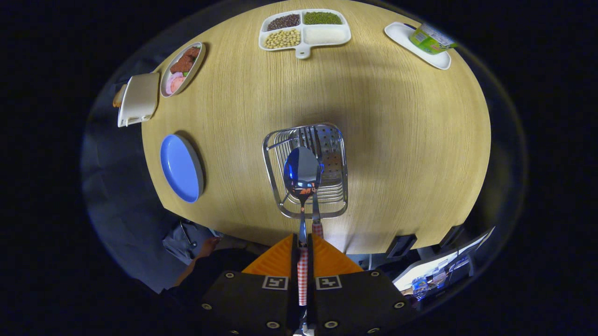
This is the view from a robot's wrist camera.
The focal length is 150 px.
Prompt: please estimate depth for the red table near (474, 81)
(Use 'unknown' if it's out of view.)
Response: unknown

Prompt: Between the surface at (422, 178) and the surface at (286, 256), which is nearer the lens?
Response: Checking the surface at (286, 256) against the surface at (422, 178), the one with less depth is the surface at (286, 256).

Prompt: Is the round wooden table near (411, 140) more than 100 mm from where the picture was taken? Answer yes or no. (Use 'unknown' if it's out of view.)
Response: Yes

